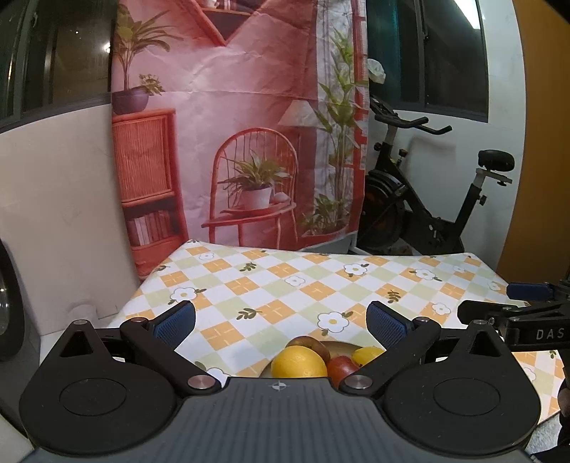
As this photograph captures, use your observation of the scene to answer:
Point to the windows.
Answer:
(452, 53)

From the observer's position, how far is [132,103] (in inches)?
25.58

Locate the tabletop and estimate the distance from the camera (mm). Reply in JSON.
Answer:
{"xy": [306, 281], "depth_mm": 561}

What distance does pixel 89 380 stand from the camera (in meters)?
0.050

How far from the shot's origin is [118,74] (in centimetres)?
58.3

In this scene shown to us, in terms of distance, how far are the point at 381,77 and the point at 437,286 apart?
1.628 m

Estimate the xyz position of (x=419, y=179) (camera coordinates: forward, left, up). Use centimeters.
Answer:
(149.5, -88.7, 39.0)

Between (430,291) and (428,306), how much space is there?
5.9 centimetres

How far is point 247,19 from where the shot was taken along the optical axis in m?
0.738

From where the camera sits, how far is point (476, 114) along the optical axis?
3.644 feet

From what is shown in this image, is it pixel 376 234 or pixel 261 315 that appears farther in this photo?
pixel 376 234

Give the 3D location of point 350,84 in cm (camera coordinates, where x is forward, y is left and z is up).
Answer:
(114.2, -35.4, 78.7)

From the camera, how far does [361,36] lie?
1.071 meters

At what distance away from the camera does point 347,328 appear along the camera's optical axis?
1.392 feet

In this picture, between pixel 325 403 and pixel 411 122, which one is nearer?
pixel 325 403

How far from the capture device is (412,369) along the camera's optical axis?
0.061m

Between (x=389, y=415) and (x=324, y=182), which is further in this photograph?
(x=324, y=182)

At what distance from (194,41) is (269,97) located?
37.1 cm

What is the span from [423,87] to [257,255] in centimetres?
161.3
